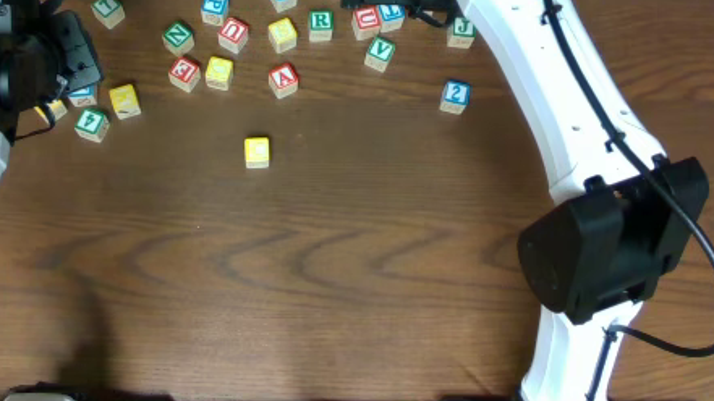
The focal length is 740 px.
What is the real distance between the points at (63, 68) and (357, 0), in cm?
29.4
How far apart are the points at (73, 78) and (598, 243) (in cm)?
42.6
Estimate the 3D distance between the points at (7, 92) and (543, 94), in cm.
34.9
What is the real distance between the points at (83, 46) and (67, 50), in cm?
1.4
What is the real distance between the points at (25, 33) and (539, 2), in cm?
38.8
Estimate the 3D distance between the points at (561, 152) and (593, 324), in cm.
14.8
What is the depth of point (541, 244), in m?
0.517
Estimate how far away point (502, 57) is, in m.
0.535
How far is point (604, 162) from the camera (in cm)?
46.9
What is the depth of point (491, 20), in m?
0.527
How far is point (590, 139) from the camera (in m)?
0.475
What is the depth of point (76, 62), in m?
0.630
